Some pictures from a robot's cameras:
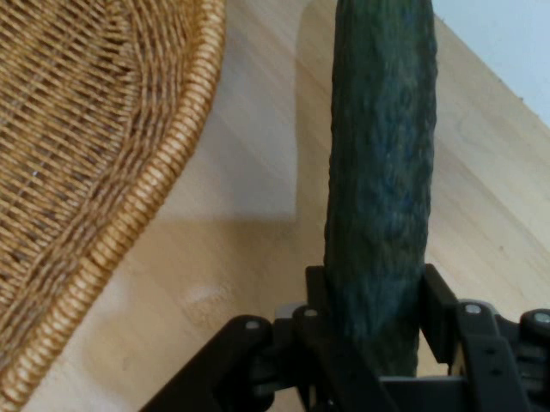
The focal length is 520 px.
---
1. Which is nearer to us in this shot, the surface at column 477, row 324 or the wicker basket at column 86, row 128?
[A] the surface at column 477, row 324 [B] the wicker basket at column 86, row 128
A
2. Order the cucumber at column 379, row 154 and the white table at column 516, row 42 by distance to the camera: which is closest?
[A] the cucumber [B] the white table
A
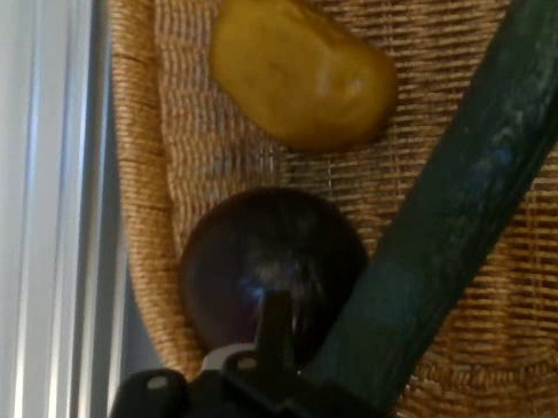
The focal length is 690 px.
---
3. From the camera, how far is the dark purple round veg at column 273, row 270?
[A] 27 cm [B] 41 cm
A
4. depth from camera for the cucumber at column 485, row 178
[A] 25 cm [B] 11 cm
A
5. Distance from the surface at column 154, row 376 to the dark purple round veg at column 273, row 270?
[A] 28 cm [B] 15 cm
B
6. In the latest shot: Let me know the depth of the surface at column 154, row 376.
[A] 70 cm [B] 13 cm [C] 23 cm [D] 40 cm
B
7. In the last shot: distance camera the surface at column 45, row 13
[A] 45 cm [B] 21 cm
A
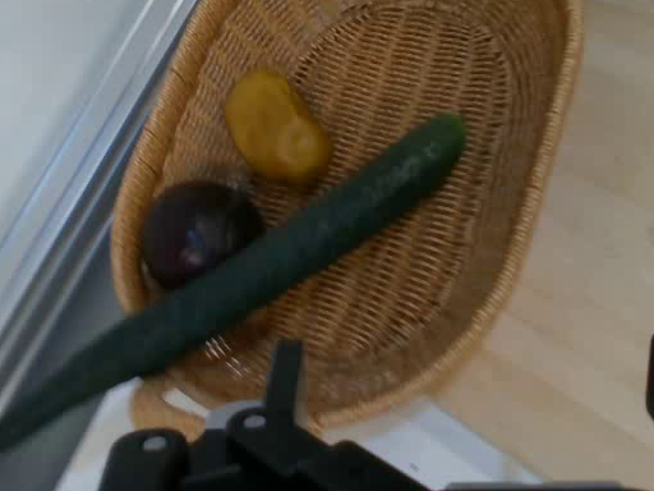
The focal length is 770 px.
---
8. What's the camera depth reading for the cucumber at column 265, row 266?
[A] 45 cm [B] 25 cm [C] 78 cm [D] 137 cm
A
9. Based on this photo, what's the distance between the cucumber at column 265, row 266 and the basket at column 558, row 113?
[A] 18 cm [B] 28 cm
A
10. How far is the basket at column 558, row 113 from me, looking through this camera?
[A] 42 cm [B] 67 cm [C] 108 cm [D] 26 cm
A
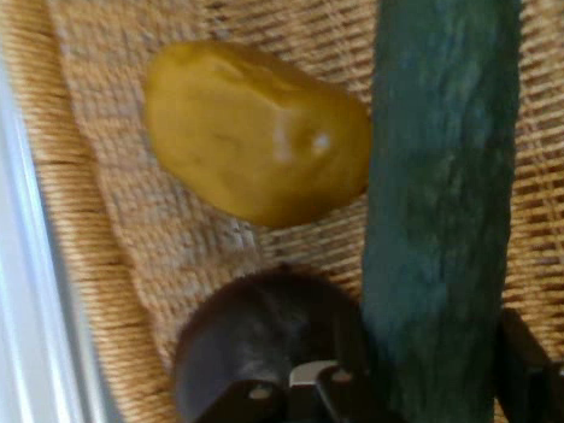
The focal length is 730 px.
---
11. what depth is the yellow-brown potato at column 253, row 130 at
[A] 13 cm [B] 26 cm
B
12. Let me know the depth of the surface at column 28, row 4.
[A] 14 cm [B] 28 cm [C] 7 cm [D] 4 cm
B
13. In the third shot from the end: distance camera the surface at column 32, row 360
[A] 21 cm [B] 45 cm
B
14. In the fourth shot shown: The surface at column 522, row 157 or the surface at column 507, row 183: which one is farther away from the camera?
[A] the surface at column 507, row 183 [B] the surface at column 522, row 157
B
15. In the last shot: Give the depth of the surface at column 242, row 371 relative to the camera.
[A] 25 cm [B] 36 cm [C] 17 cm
A
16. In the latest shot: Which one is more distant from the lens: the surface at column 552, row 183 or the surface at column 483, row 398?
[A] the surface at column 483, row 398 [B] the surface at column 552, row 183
B
